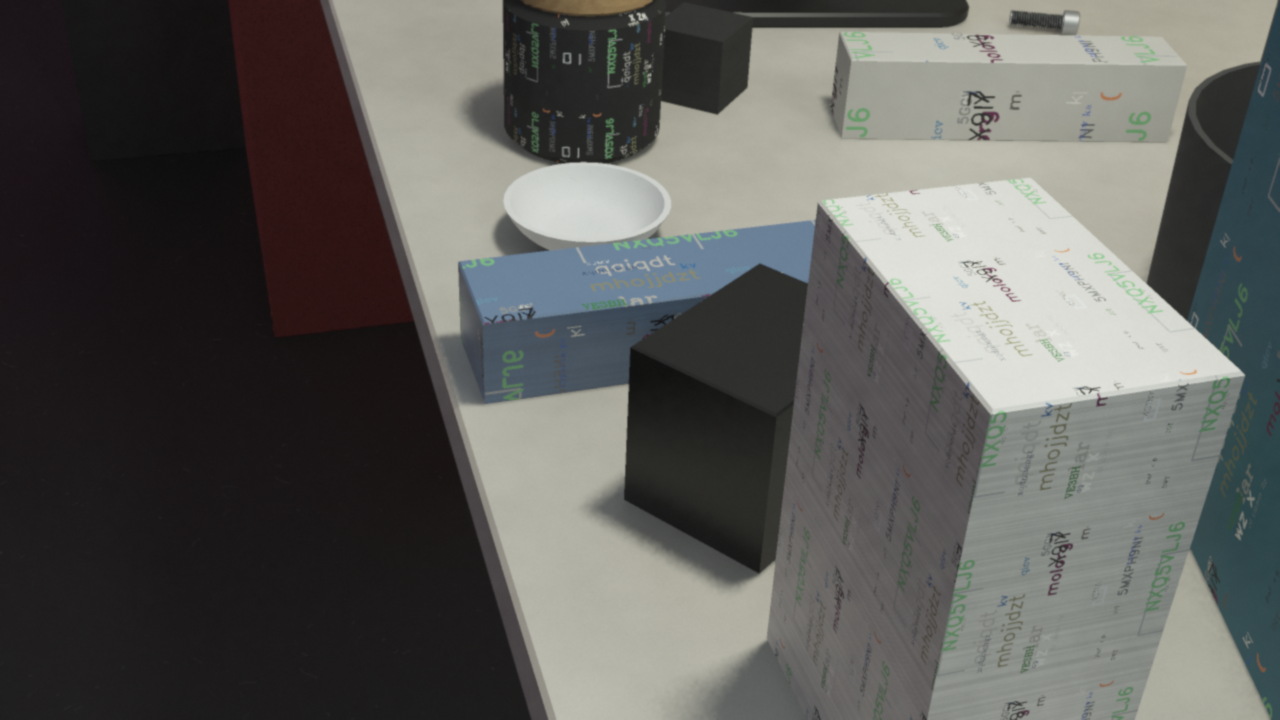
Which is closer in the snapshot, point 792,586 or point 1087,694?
point 1087,694

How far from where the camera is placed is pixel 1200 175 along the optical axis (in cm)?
60.7

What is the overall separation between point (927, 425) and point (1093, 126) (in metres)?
0.51

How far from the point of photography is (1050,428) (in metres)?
0.33

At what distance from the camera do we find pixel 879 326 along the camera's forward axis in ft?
1.23

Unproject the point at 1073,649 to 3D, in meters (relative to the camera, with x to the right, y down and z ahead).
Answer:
(0.109, 0.073, 0.379)

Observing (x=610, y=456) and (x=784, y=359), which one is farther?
(x=610, y=456)

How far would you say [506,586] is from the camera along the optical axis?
51.6 cm

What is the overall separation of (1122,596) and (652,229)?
349 millimetres

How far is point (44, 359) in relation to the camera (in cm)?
218.6

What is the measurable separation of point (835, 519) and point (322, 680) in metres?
1.37

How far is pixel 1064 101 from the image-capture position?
2.640ft

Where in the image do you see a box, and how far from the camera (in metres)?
(718,415), 0.498 metres

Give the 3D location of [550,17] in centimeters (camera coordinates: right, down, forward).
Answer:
(-4.4, -16.7, 73.0)

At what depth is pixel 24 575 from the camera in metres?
1.81

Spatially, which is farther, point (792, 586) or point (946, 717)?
point (792, 586)

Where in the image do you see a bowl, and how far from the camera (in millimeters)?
(586, 205), 727 millimeters

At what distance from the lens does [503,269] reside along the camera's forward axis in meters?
0.61

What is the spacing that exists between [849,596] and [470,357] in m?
0.24
